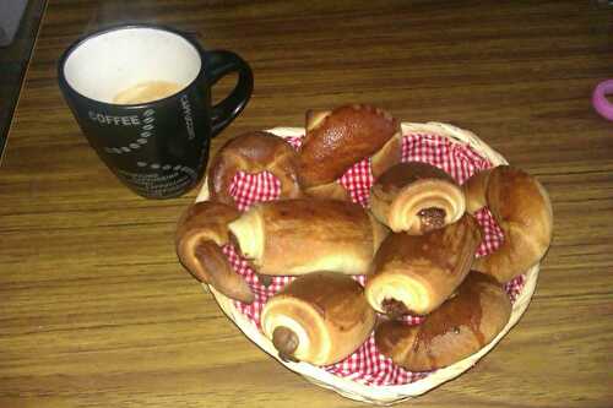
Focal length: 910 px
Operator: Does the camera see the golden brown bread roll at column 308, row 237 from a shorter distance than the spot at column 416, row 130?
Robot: Yep.
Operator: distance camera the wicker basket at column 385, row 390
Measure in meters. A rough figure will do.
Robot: I'd say 0.55 meters.
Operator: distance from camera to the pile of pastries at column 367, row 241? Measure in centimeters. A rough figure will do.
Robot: Its depth is about 59 centimeters.
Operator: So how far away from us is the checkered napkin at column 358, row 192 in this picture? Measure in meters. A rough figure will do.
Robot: Depth: 0.67 meters.
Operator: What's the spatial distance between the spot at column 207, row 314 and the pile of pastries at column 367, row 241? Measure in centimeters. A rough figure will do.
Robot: About 12 centimeters.
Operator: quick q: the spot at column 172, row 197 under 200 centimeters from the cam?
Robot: Yep.
